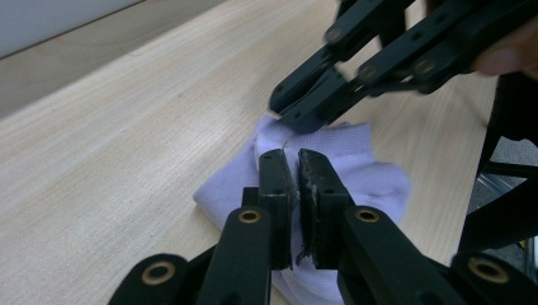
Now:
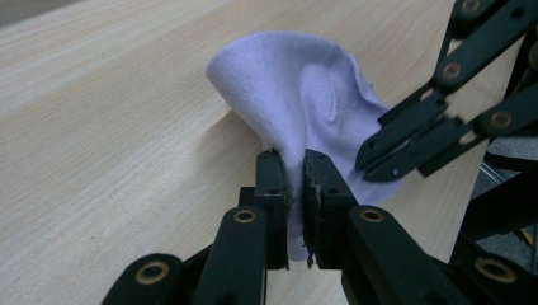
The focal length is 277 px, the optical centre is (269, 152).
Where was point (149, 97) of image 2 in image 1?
[161, 164]
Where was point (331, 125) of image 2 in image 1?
hidden
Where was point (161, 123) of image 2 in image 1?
[174, 190]
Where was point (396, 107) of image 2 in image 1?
moved
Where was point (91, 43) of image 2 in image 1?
[105, 116]
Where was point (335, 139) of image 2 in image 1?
hidden
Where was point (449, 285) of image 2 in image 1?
on the gripper
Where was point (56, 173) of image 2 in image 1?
[82, 250]
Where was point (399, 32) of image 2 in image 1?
hidden
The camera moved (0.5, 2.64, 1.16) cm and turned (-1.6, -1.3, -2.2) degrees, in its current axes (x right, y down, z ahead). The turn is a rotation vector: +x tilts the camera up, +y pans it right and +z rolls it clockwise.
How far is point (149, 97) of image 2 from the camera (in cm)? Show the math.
Match in image 1: (161, 164)
Lens distortion: small
With the camera's turn undone = (161, 164) rotated by (1.6, 1.3, 2.2) degrees = (168, 152)
Shift in y = 152 - 97 = 55 px
Pixels from centre = 152 - 152 = 0 px
Depth = (focal length * move down - pixels from centre * move ahead) / shift = (277 * 2.64 - 0 * 1.16) / 55 = (731.28 - 0) / 55 = 731.28 / 55 = 13.3 cm
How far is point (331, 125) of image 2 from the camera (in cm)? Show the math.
Match in image 1: hidden, so can't triangulate
Depth by eye ≈ 11.5 cm
